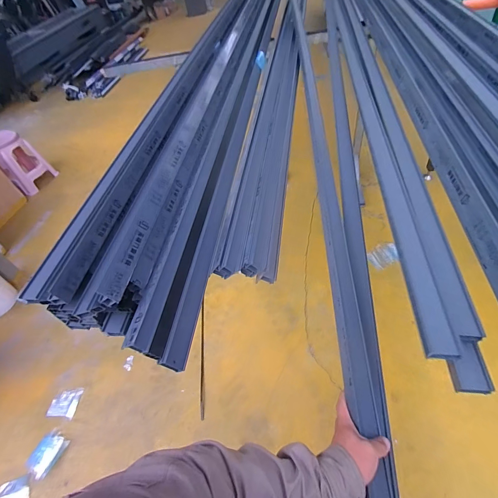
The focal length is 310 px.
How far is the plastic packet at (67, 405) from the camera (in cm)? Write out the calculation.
Edge pixels: (46, 416), (83, 388)
Actual span ≈ 23.7 cm
Apparent span = √((83 − 46)² + (416 − 388)²) = 46 px
Depth = focal length × actual span ÷ apparent span = 310 × 23.7 ÷ 46 = 159.7 cm
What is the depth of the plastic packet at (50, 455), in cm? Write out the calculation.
Edge pixels: (61, 434), (31, 474)
Actual span ≈ 22.9 cm
Apparent span = √((61 − 31)² + (474 − 434)²) = 50 px
Depth = focal length × actual span ÷ apparent span = 310 × 22.9 ÷ 50 = 142.0 cm
